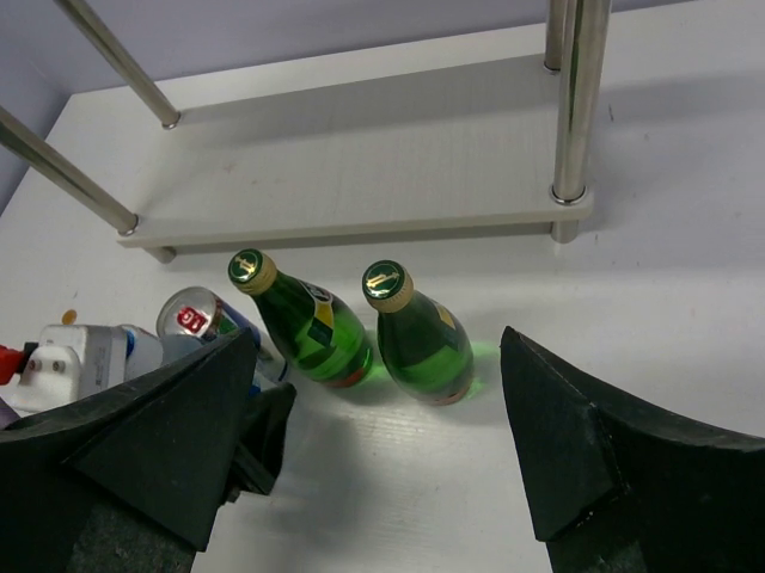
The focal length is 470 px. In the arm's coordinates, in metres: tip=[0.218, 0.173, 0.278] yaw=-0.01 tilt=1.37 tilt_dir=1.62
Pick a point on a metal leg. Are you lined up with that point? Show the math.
Metal leg: pixel (586, 29)
Going straight down, the gripper lands at: (482, 458)
Offset right in the picture ≈ 0.101 m
Offset up in the picture ≈ 0.197 m
Picture right, in the arm's axes = (cos(yaw), sin(yaw)) = (cos(-0.01), sin(-0.01)) = (1.000, -0.010)
Picture up, in the arm's axes = (-sin(yaw), cos(yaw)) = (0.010, 1.000)
Move = offset right × picture right + offset up × picture up = 0.101 × (1.000, -0.010) + 0.197 × (0.010, 1.000) = (0.103, 0.196) m
Target = tip + move = (0.218, 0.173) + (0.103, 0.196) = (0.321, 0.369) m
Distance to move = √(0.103² + 0.196²) = 0.221 m
Lined up (within 0.02 m)? 0.221 ≥ 0.02, so no
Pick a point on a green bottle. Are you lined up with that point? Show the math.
Green bottle: pixel (319, 337)
Going straight down, the gripper lands at: (482, 458)
Offset right in the picture ≈ -0.101 m
Offset up in the picture ≈ 0.074 m
Picture right, in the arm's axes = (cos(yaw), sin(yaw)) = (cos(-0.01), sin(-0.01)) = (1.000, -0.010)
Picture up, in the arm's axes = (-sin(yaw), cos(yaw)) = (0.010, 1.000)
Move = offset right × picture right + offset up × picture up = -0.101 × (1.000, -0.010) + 0.074 × (0.010, 1.000) = (-0.100, 0.075) m
Target = tip + move = (0.218, 0.173) + (-0.100, 0.075) = (0.118, 0.248) m
Distance to move = √((-0.100)² + 0.075²) = 0.125 m
Lined up (within 0.02 m)? 0.125 ≥ 0.02, so no
